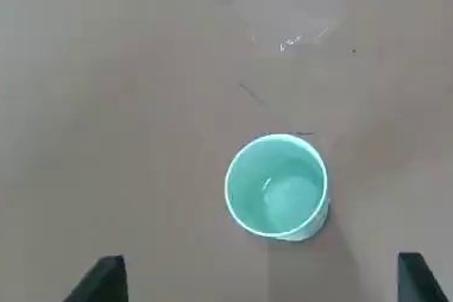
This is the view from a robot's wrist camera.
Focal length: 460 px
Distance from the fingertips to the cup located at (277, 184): 260 mm.
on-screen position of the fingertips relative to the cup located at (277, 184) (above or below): Below.
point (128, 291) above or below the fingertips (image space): Below.
